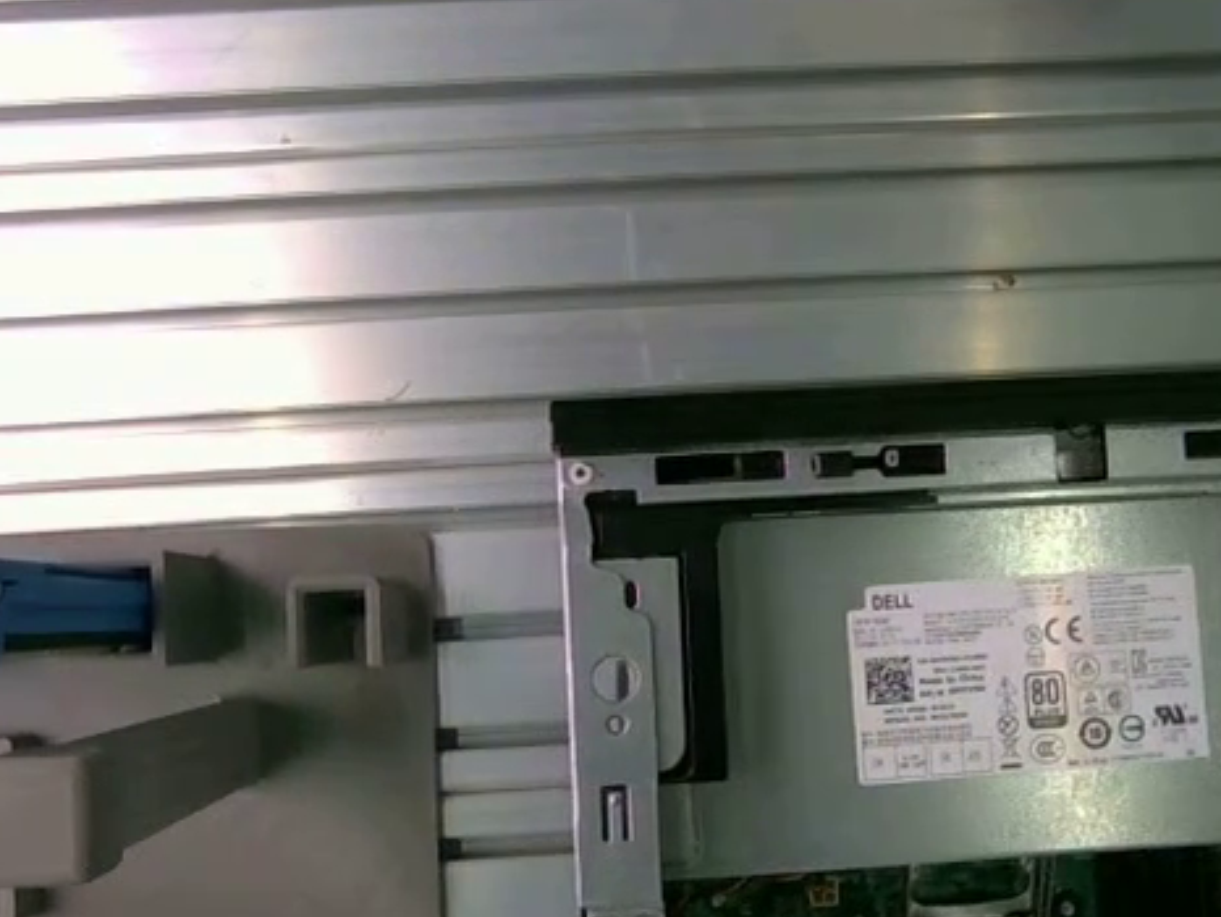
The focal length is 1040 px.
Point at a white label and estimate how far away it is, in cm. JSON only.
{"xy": [1059, 672], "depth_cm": 22.2}
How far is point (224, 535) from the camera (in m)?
0.372
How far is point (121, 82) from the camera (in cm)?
38.0
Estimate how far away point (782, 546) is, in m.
0.221
